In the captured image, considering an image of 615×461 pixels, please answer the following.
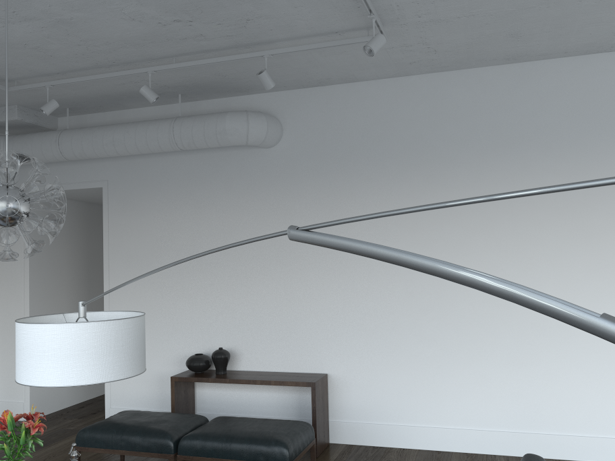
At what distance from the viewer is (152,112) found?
6.01 meters

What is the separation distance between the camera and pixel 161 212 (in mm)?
5943

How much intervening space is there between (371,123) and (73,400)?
475cm

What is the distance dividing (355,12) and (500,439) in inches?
139

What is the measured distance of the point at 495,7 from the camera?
3.84m

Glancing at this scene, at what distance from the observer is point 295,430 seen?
4.19 metres

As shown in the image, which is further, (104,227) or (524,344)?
(104,227)

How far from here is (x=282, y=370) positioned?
550 centimetres

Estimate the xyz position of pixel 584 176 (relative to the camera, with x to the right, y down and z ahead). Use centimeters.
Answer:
(221, -43, 480)

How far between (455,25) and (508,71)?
3.61ft

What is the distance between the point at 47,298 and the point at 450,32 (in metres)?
5.09

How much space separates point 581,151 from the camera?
4.81 m

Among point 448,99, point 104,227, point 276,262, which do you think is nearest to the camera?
point 448,99

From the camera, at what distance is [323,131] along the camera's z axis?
17.9 ft

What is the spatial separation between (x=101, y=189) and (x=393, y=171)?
314 cm

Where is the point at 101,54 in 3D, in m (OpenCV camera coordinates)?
(-1.55, -1.32, 4.49)

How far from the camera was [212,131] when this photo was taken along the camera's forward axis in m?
5.33

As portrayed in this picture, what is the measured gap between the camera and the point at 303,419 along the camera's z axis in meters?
5.42

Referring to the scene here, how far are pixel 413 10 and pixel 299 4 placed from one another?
0.74 metres

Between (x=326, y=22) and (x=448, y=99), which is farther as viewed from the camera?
(x=448, y=99)

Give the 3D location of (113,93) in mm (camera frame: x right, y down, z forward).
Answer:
(-1795, -1271, 5516)

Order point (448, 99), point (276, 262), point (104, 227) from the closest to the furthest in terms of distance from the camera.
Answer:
point (448, 99)
point (276, 262)
point (104, 227)

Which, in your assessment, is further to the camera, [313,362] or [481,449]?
[313,362]
